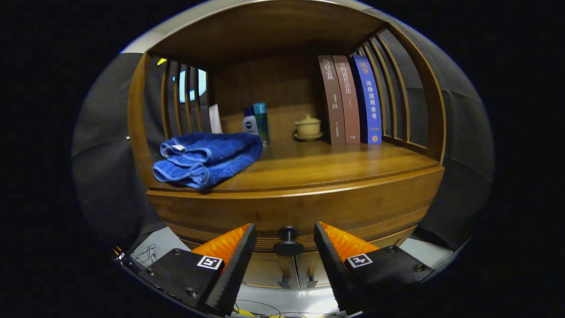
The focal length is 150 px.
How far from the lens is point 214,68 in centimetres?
40.3

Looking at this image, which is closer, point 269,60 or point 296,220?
point 296,220

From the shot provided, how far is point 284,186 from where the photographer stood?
0.538 feet

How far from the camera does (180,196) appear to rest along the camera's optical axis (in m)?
0.166

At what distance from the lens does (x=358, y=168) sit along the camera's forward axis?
18.4cm

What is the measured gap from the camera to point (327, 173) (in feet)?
0.604

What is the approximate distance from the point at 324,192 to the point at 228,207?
0.114 m

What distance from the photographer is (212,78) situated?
432 mm

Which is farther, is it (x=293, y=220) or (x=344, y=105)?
(x=344, y=105)

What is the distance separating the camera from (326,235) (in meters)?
0.107

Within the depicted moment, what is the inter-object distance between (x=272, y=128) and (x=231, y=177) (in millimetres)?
324

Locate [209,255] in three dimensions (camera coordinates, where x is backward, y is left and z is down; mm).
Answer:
(-70, 52, 76)

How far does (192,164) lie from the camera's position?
7.39 inches

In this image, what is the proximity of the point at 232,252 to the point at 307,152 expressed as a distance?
25.0 cm

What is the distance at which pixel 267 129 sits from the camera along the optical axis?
434 mm

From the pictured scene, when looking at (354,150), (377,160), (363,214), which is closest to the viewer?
(363,214)

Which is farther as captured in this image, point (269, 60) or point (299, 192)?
point (269, 60)

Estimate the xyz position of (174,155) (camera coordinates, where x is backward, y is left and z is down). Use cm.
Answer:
(-21.4, 19.6, -1.0)

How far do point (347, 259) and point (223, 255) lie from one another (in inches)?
3.26

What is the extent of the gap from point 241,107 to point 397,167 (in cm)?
48.8

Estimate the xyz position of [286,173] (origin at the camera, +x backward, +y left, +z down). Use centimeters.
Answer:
(-20.4, -0.6, 2.3)

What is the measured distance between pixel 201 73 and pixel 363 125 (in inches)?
22.11

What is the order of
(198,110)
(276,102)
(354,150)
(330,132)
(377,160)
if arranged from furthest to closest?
(276,102) → (198,110) → (330,132) → (354,150) → (377,160)
